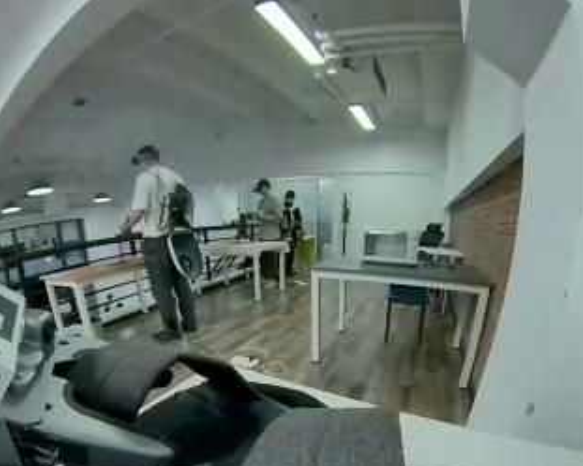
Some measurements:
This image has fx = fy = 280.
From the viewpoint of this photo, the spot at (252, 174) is 6.17m away.
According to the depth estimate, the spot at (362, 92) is 4.06m from the camera.
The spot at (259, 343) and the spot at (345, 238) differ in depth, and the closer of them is the spot at (259, 343).
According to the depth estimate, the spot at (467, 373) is 1.60m from the camera.
